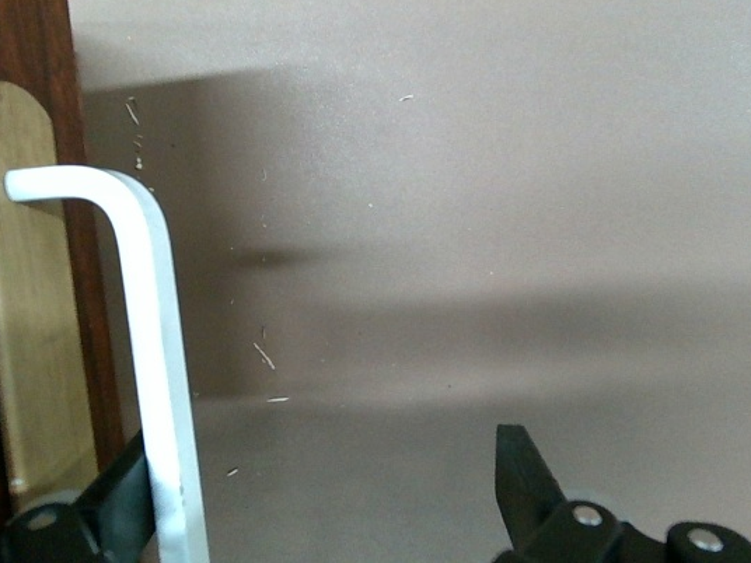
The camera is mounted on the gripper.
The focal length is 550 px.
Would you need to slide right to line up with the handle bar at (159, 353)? no
